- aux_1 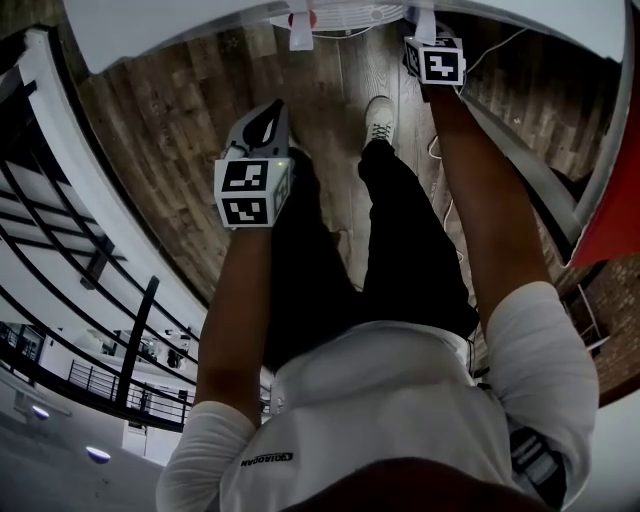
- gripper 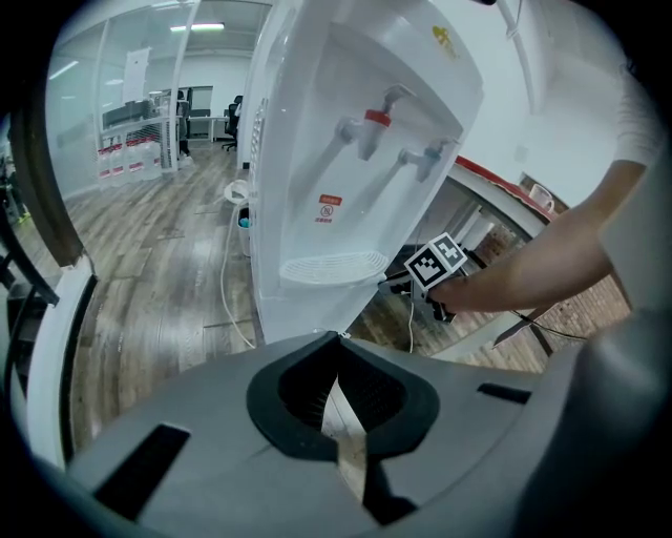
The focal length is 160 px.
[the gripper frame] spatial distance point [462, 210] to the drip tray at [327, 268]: 167.5 cm
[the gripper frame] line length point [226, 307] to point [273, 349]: 67.3 cm
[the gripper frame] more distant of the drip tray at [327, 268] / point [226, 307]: point [226, 307]
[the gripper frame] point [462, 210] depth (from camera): 125.6 cm
